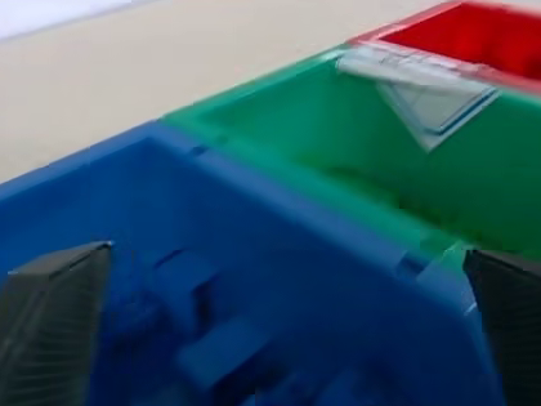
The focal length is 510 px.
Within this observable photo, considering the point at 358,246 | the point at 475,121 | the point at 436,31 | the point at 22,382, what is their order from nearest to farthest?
the point at 22,382 < the point at 358,246 < the point at 475,121 < the point at 436,31

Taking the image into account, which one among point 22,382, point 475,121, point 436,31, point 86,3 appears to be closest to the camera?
point 22,382

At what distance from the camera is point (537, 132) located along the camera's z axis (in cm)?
21.9

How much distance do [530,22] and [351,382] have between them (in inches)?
10.40

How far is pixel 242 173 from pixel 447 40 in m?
0.222

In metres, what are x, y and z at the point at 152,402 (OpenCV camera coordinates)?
(-0.041, 0.070, 0.173)

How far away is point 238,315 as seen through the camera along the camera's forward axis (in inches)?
7.80

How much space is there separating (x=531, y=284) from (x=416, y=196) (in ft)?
0.642

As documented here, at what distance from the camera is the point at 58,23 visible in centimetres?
54.3

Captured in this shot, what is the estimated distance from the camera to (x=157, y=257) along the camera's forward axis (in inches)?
8.23

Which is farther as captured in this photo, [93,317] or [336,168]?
[336,168]

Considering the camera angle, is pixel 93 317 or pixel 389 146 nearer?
pixel 93 317

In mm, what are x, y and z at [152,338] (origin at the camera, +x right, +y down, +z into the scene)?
(-46, 53, 195)

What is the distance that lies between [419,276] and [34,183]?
0.127 m

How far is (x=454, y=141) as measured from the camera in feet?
0.815

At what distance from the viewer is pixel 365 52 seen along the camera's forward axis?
269 millimetres

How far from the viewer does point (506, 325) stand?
8.4 cm

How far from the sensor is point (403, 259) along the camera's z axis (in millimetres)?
140

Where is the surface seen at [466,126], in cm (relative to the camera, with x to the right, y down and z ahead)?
(9.2, -3.5, 24.2)

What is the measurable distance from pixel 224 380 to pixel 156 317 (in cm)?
4.1

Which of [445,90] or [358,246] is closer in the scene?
[358,246]

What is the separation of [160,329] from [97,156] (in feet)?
0.232

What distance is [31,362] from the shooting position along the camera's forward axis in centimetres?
6.2
